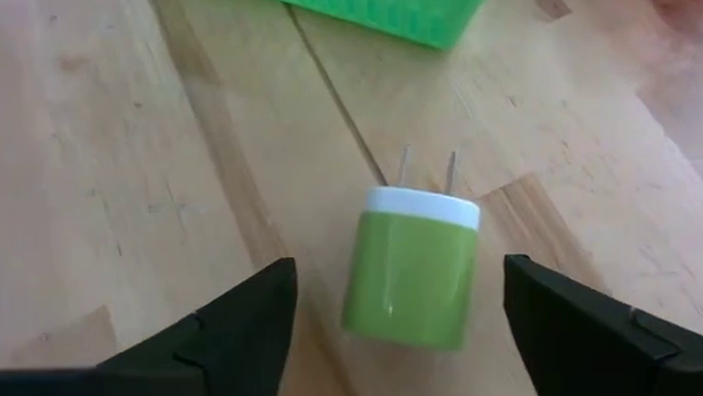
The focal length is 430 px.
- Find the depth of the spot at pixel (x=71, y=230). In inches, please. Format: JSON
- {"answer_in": 5.4}
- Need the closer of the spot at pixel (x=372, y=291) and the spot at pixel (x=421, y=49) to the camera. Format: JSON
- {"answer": "spot at pixel (x=372, y=291)"}
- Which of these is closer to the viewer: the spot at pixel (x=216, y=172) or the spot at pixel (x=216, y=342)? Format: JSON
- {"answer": "spot at pixel (x=216, y=342)"}
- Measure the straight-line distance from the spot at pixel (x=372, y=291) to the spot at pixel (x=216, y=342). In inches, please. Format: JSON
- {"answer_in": 1.6}
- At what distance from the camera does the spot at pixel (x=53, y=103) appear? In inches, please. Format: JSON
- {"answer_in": 6.0}
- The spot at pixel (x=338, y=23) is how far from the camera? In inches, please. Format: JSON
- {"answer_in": 6.0}
